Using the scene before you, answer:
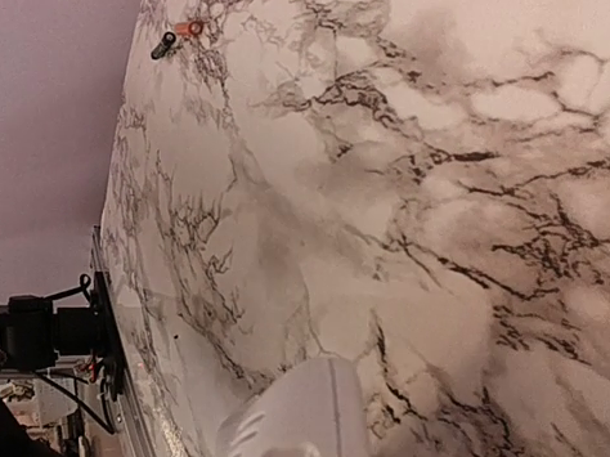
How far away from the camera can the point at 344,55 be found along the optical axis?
5.85 inches

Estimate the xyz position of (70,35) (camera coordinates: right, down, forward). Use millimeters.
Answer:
(-316, -272, 512)

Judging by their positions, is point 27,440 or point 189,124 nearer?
point 27,440

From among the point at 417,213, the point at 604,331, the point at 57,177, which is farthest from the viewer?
the point at 57,177

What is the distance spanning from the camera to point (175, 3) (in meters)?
0.343

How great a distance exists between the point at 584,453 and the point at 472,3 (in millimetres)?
110

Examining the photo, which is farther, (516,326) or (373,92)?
(373,92)

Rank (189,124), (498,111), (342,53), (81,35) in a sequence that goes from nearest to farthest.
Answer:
(498,111) → (342,53) → (189,124) → (81,35)

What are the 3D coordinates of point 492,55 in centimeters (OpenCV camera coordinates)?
(4.7, -4.3, 9.9)

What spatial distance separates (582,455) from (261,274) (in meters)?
0.143

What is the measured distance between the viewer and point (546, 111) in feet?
0.286

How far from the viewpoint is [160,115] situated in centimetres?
34.6

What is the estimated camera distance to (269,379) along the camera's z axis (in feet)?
0.588

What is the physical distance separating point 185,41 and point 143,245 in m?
0.176

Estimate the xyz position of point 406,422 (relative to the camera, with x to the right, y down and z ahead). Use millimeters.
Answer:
(30, 54, 116)

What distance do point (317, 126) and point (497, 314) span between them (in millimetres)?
95

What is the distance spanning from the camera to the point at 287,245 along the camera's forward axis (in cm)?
17.3

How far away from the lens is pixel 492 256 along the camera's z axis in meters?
0.098

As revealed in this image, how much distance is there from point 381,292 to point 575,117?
0.240 feet

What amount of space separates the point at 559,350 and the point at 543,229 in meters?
0.026

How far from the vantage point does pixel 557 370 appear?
81 millimetres

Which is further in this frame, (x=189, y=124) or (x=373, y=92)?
(x=189, y=124)

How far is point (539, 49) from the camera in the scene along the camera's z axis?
3.44 inches
